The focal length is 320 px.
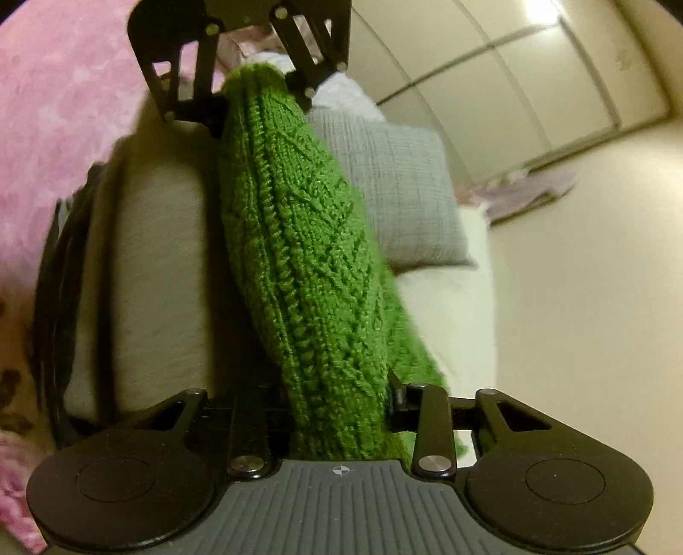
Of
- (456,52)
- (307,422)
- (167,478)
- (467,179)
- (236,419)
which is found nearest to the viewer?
(167,478)

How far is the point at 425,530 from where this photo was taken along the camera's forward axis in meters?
0.039

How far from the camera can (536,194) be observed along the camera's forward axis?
1248mm

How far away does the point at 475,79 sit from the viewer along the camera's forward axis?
5.186 feet

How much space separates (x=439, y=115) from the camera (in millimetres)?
1802

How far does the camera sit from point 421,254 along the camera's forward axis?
67.2cm

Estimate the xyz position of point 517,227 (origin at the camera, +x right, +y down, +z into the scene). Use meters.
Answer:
(0.737, -0.291, 1.204)

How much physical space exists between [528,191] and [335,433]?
1585mm

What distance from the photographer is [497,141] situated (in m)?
1.756

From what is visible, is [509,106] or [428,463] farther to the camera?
[509,106]

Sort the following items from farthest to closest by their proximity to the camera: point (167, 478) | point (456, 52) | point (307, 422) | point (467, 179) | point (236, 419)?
point (467, 179)
point (456, 52)
point (307, 422)
point (236, 419)
point (167, 478)

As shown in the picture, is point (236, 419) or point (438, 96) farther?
point (438, 96)

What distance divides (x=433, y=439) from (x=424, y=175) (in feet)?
2.333

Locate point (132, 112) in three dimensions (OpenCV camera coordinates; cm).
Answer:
(-37.6, -32.2, 39.9)

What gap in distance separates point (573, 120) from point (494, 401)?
7.679 feet

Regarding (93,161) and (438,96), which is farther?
(438,96)

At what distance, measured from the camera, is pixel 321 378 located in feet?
0.322

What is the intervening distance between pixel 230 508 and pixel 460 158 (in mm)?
2255

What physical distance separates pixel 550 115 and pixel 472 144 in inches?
24.16

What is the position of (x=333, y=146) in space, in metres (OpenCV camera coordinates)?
(-0.026, -0.325, 0.641)

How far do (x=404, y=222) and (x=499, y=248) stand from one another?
71.0 cm

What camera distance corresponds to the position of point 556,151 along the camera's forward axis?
1.626 metres

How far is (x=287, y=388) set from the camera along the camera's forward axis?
0.097m
